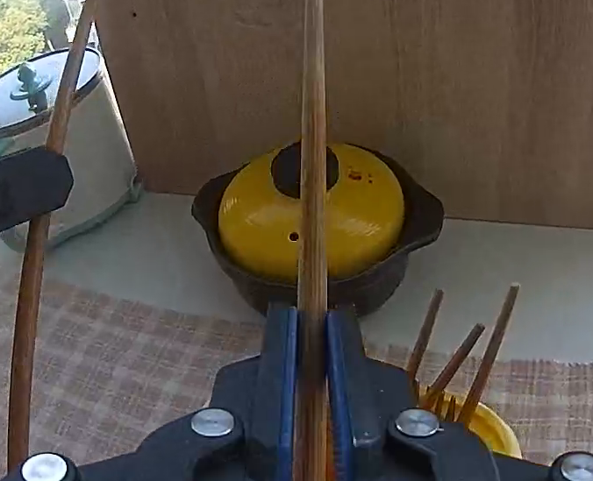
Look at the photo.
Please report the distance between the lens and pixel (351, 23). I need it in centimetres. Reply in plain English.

Close to 40.0 centimetres.

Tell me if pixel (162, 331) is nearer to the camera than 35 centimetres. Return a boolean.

False

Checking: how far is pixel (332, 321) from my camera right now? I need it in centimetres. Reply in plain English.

I'd say 11.8 centimetres.

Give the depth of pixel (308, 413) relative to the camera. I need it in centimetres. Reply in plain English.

Looks like 11.5 centimetres.

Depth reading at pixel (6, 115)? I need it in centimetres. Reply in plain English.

Looks like 47.3 centimetres.

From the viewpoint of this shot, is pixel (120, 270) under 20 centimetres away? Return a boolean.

False

